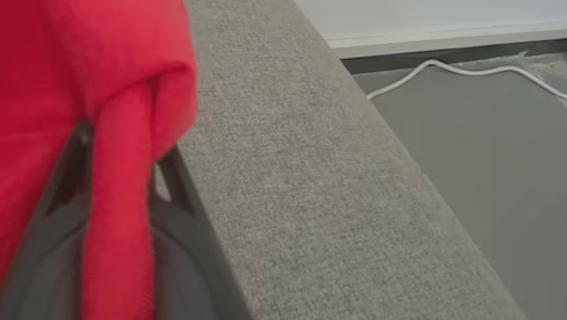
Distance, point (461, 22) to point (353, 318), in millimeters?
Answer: Somewhere around 644 millimeters.
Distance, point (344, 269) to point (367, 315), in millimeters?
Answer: Somewhere around 16 millimeters.
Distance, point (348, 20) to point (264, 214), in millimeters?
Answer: Somewhere around 489 millimeters.
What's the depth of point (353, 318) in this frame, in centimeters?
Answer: It's 18.7 centimeters away.
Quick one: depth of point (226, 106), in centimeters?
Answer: Approximately 22.0 centimeters.
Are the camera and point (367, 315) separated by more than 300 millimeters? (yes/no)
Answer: No
